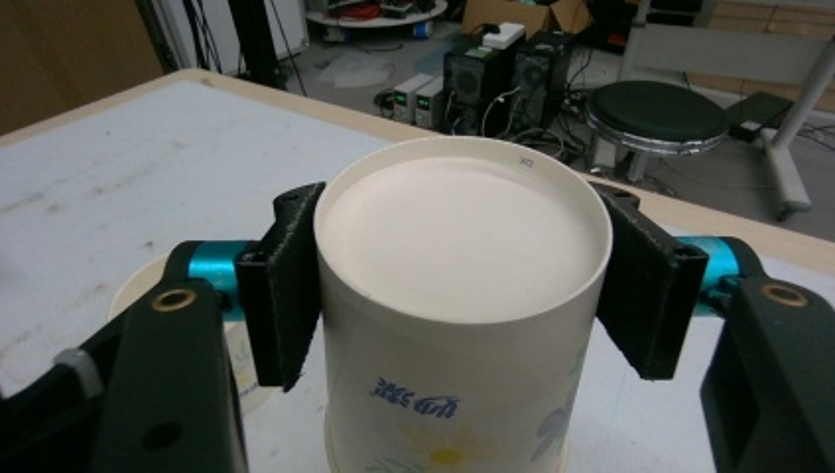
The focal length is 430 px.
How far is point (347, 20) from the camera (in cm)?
260.1
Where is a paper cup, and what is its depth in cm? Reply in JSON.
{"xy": [465, 231], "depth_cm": 9.3}
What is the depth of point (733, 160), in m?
1.667
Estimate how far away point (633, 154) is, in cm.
124.0
